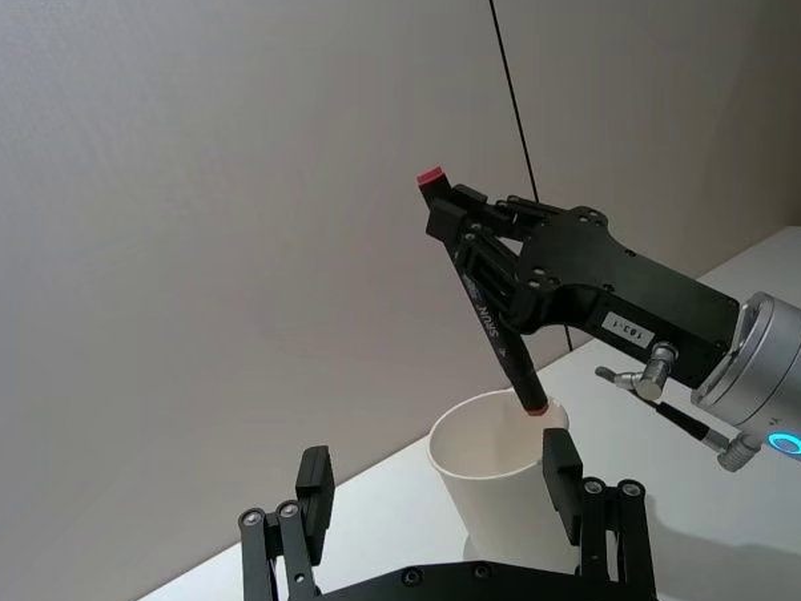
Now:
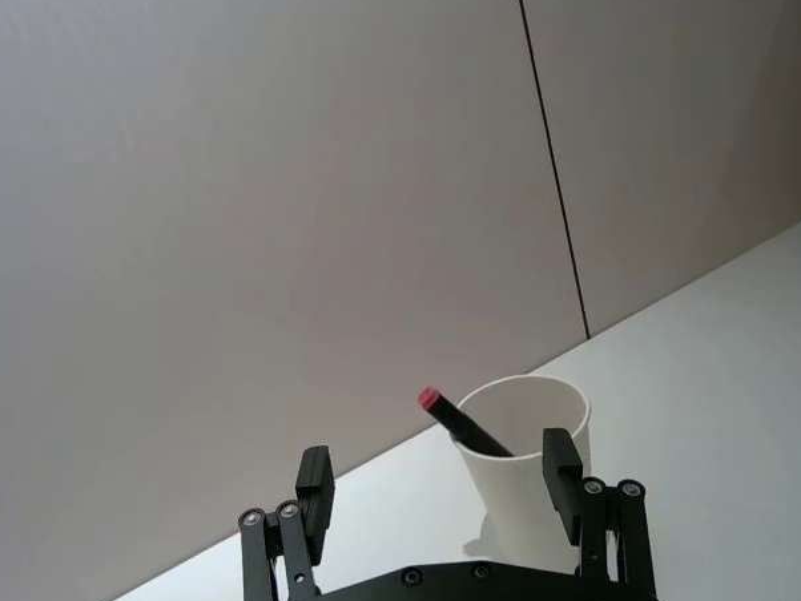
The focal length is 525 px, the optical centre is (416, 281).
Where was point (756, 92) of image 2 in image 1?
[730, 104]
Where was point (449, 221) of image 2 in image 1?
[428, 236]
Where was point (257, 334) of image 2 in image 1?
[235, 354]
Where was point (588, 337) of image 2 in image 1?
[571, 349]
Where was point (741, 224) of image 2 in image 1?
[720, 233]
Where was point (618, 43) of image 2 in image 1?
[592, 58]
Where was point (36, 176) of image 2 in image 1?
[4, 198]
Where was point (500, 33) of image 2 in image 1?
[476, 50]
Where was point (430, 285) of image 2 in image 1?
[410, 301]
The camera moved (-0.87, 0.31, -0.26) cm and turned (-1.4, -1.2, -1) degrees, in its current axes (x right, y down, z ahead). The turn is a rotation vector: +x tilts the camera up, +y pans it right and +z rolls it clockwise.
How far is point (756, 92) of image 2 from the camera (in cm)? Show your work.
In image 1: (730, 104)
Lens distortion: small
With the camera's turn undone = (730, 104) rotated by (1.4, 1.2, 1) degrees = (751, 93)
Disparity in x = 751 - 756 = -5 px, too small to triangulate
Estimated depth ≈ 65.5 cm
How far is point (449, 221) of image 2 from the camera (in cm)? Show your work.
In image 1: (428, 236)
Lens distortion: small
With the camera's turn undone = (428, 236) rotated by (1.4, 1.2, 1) degrees = (440, 223)
Disparity in x = 440 - 449 = -9 px, too small to triangulate
Estimated depth ≈ 50.8 cm
